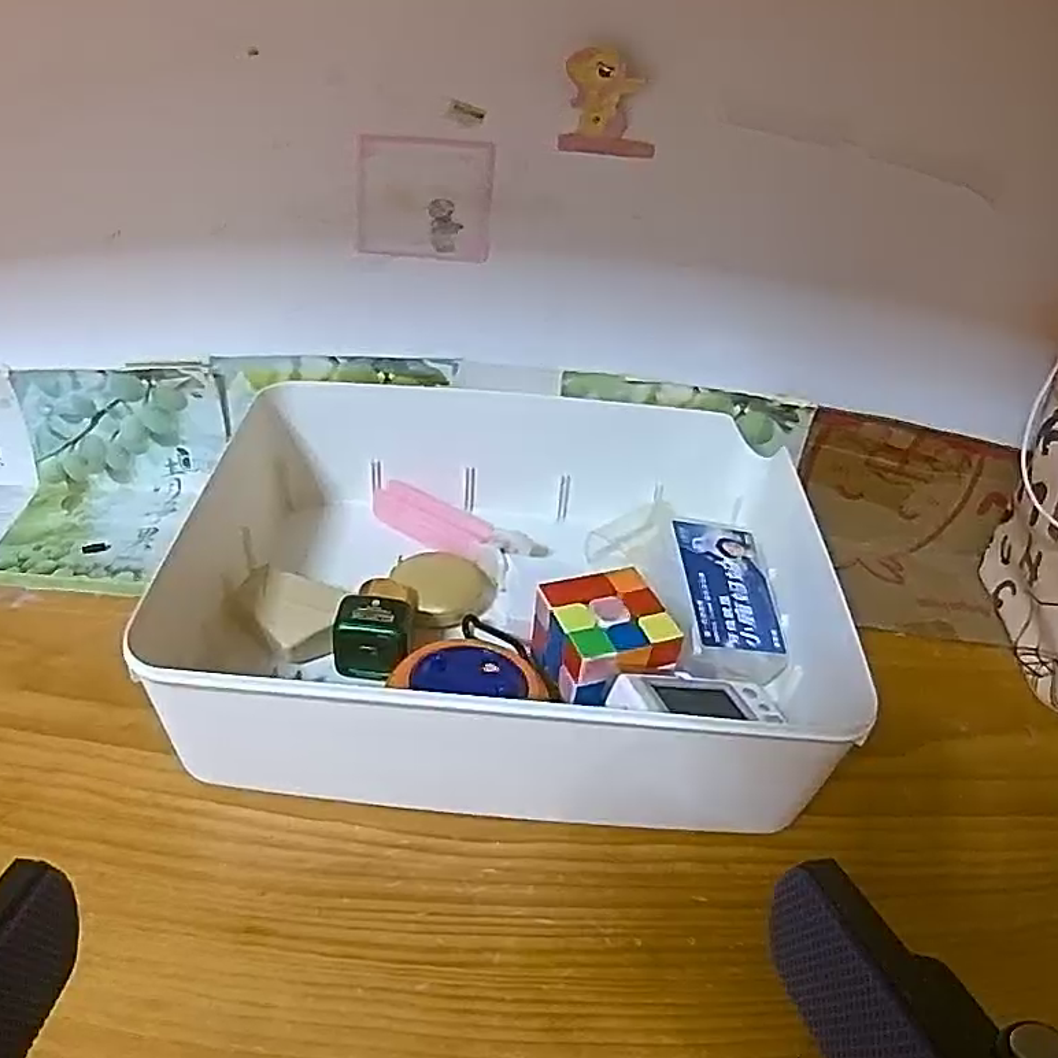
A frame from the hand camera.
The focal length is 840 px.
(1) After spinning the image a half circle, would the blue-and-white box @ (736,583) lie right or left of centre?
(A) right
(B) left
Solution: (B)
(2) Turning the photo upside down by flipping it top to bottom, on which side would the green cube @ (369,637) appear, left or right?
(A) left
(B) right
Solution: (A)
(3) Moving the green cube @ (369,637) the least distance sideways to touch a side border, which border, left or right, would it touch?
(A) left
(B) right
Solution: (A)
